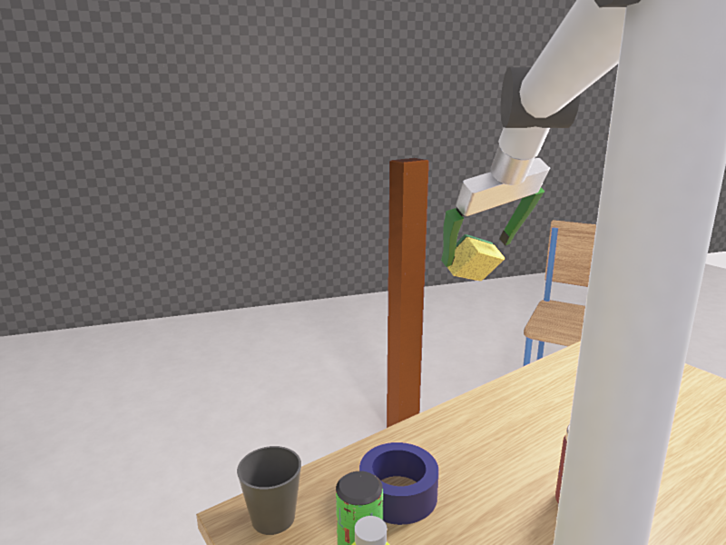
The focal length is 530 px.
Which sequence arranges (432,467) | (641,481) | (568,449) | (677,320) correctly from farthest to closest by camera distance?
1. (432,467)
2. (568,449)
3. (641,481)
4. (677,320)

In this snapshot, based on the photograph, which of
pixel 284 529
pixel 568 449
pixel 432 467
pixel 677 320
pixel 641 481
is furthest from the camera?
pixel 432 467

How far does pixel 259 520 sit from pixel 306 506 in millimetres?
79

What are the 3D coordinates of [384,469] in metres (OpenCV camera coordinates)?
(0.032, 0.293, 0.793)

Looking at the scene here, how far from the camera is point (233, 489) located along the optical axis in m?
2.016

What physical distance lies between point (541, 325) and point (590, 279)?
2.120 m

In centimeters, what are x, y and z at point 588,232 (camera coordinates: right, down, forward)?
(100.9, -17.7, 237.9)

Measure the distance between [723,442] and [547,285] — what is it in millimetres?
1686

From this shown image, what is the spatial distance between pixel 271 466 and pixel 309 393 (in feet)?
6.331

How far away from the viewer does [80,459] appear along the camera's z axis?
2.182 meters

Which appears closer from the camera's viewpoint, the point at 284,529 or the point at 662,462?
the point at 662,462

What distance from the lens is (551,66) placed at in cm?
43.2

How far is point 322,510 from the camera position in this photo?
74.0 centimetres

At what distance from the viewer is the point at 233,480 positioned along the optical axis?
205.8cm

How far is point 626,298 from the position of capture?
0.264m

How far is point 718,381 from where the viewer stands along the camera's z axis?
3.458 ft

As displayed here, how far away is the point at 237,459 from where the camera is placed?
2178 mm

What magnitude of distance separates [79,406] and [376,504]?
7.938 feet

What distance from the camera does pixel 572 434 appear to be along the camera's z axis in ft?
1.024

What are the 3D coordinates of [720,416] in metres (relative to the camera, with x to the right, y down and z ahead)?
(0.634, 0.256, 0.945)

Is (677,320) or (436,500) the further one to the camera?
(436,500)

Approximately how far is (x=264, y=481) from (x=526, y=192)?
545 mm

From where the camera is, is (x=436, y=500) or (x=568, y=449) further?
(x=436, y=500)
